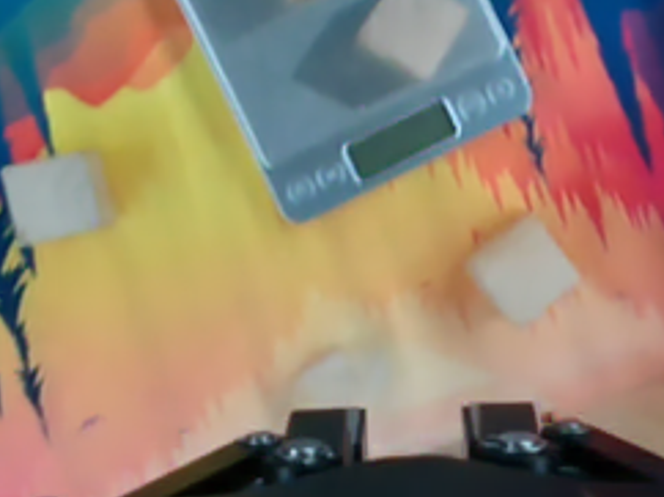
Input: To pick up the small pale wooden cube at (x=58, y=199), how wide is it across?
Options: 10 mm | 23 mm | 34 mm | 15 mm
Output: 34 mm
